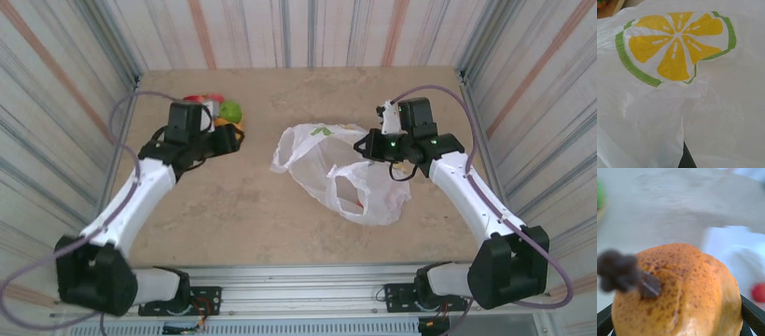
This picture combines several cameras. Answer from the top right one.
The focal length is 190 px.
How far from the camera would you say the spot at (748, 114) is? 22.7 centimetres
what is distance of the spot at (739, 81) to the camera 22.4 centimetres
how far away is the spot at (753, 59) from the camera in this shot 22.3 centimetres
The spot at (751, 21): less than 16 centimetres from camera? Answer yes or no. no
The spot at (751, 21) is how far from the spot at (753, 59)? 4.4 centimetres
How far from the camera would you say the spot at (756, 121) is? 22.6 centimetres
